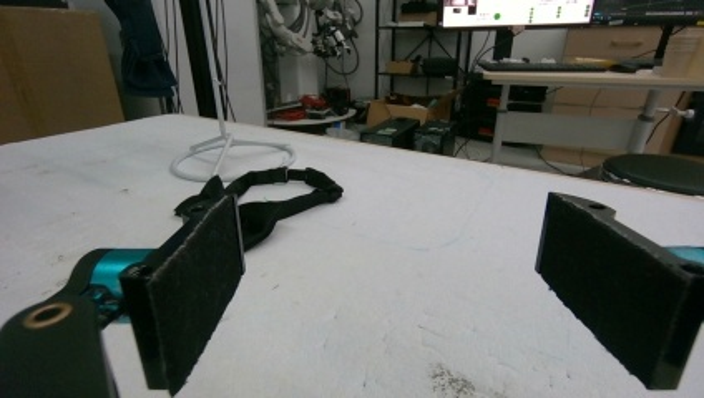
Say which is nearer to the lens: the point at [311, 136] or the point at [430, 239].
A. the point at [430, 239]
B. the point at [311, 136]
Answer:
A
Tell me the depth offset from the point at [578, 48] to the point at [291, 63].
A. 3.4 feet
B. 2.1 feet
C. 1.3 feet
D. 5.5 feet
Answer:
A
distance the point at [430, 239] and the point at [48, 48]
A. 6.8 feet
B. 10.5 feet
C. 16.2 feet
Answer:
A
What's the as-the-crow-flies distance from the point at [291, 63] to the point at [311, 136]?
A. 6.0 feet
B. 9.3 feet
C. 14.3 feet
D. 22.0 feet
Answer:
B
